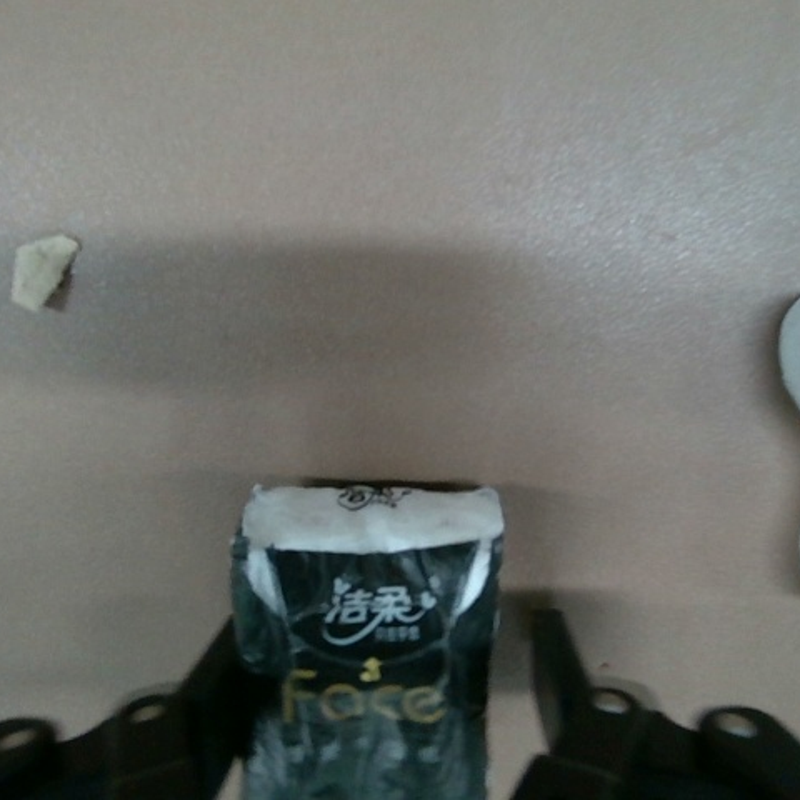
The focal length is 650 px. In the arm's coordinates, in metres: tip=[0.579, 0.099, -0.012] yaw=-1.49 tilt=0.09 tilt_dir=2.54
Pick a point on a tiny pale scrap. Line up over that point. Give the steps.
Tiny pale scrap: at (40, 269)
Where the gripper would land: (396, 637)
Error right in the picture ≈ -0.074 m
Error up in the picture ≈ 0.093 m
Picture right, in the arm's axes = (cos(yaw), sin(yaw)) = (cos(-1.49), sin(-1.49)) = (0.081, -0.997)
Picture up, in the arm's axes = (-sin(yaw), cos(yaw)) = (0.997, 0.081)
Move = error right × picture right + error up × picture up = -0.074 × (0.081, -0.997) + 0.093 × (0.997, 0.081) = (0.087, 0.081) m
Target = tip + move = (0.579, 0.099) + (0.087, 0.081) = (0.666, 0.180) m
Length of the move = √(0.087² + 0.081²) = 0.119 m
Lined up before the move (within 0.02 m)? 0.119 ≥ 0.02, so no
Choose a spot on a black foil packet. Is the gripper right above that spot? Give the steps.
Black foil packet: at (367, 625)
Where the gripper would land: (396, 637)
Error right in the picture ≈ 0.002 m
Error up in the picture ≈ 0.032 m
Picture right, in the arm's axes = (cos(yaw), sin(yaw)) = (cos(-1.49), sin(-1.49)) = (0.081, -0.997)
Picture up, in the arm's axes = (-sin(yaw), cos(yaw)) = (0.997, 0.081)
Move = error right × picture right + error up × picture up = 0.002 × (0.081, -0.997) + 0.032 × (0.997, 0.081) = (0.032, 0.001) m
Target = tip + move = (0.579, 0.099) + (0.032, 0.001) = (0.611, 0.100) m
Length of the move = √(0.032² + 0.001²) = 0.032 m
Lined up (within 0.02 m)? 0.032 ≥ 0.02, so no
